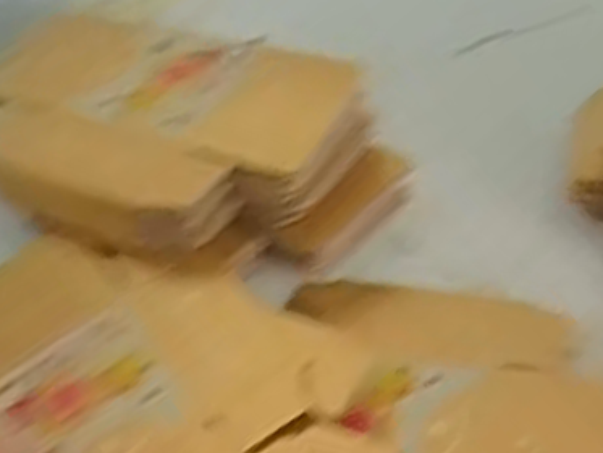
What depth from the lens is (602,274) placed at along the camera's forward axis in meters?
0.498

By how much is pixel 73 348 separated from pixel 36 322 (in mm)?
30

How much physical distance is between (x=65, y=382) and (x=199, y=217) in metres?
0.087

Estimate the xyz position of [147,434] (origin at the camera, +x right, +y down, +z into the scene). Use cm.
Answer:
(-5.6, 7.7, 45.5)

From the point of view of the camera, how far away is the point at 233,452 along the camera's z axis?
443 millimetres

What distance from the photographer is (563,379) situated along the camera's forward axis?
449 millimetres

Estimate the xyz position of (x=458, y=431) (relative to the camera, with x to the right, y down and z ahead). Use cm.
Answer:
(5.9, 7.7, 43.6)

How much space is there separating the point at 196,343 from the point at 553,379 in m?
0.142

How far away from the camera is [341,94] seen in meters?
0.534

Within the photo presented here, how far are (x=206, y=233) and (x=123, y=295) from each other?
0.043m

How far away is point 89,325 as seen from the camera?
49.8 cm

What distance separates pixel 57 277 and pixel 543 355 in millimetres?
215

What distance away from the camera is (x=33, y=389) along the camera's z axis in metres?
0.485

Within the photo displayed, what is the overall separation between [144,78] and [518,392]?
9.34 inches

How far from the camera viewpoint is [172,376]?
1.533 ft

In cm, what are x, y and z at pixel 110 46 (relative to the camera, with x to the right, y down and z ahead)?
(-9.3, -9.0, 59.4)

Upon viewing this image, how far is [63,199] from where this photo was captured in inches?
21.09

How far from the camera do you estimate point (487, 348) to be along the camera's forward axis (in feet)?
1.528
